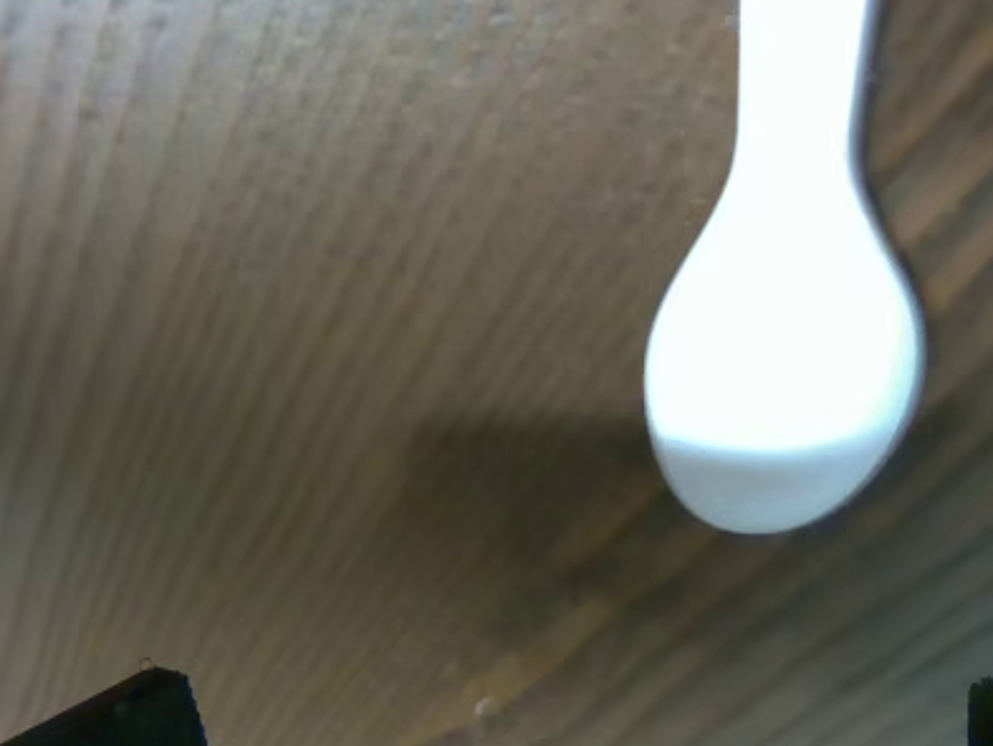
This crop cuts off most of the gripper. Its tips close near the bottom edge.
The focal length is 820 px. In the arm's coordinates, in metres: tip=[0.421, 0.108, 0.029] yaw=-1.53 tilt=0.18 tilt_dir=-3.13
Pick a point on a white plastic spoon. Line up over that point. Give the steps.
White plastic spoon: pixel (789, 385)
Going straight down, the gripper lands at: (565, 489)
Gap right in the picture ≈ 0.030 m
Gap up in the picture ≈ 0.022 m
Picture right, in the arm's axes = (cos(yaw), sin(yaw)) = (cos(-1.53), sin(-1.53)) = (0.041, -0.999)
Picture up, in the arm's axes = (-sin(yaw), cos(yaw)) = (0.999, 0.041)
Move = gap right * picture right + gap up * picture up = 0.030 * (0.041, -0.999) + 0.022 * (0.999, 0.041) = (0.023, -0.029) m
Goal = tip + move = (0.421, 0.108) + (0.023, -0.029) = (0.444, 0.079) m
Length of the move = sqrt(0.023^2 + (-0.029)^2) = 0.037 m
Lined up already (within 0.02 m)? 0.037 >= 0.02, so no
